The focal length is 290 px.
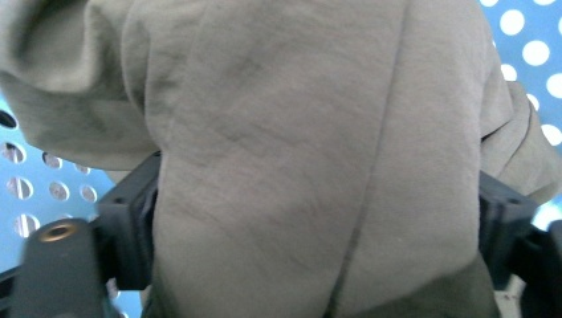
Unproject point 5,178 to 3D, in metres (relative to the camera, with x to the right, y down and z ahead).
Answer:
(-0.098, 0.007, 0.102)

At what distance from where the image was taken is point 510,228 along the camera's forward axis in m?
0.07

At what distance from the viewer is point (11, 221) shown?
0.10 meters

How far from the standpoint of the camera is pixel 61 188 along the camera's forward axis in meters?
0.12

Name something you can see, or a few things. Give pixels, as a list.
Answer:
- cloth (285,159)

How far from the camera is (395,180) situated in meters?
0.06

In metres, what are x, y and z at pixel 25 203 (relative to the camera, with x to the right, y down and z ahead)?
(-0.092, 0.016, 0.103)

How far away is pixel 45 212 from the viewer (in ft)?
0.36

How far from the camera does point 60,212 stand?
4.49 inches

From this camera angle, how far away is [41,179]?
4.45 inches

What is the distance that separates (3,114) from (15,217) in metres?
0.04

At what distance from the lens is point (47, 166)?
11.7 cm
